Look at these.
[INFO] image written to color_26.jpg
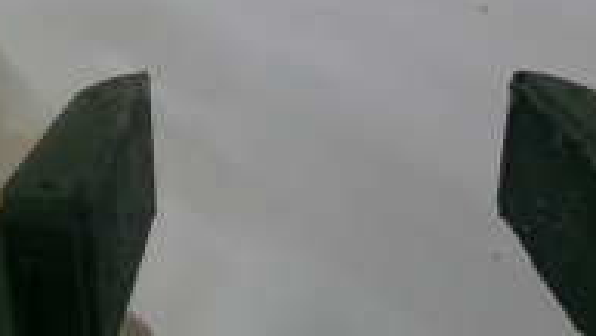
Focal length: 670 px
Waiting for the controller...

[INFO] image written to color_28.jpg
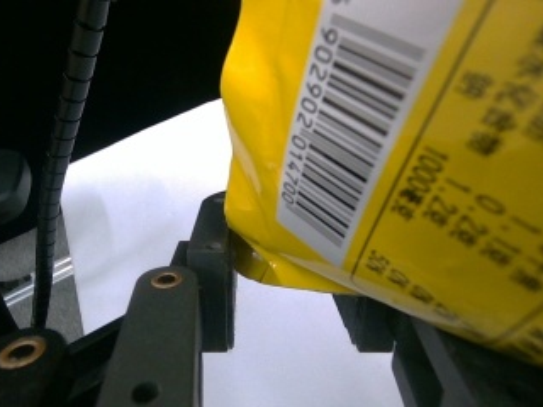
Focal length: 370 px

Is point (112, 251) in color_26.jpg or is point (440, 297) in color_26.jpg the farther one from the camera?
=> point (440, 297) in color_26.jpg
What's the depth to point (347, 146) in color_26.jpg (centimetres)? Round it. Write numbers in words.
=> twenty centimetres
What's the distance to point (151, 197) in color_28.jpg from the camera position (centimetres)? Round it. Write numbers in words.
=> thirty-two centimetres
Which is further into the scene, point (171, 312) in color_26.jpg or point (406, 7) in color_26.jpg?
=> point (406, 7) in color_26.jpg
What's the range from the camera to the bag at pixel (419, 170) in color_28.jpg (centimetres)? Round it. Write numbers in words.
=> five centimetres
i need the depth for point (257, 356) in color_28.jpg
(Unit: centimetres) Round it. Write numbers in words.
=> twenty-one centimetres
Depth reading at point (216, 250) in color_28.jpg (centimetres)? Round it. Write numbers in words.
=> eight centimetres
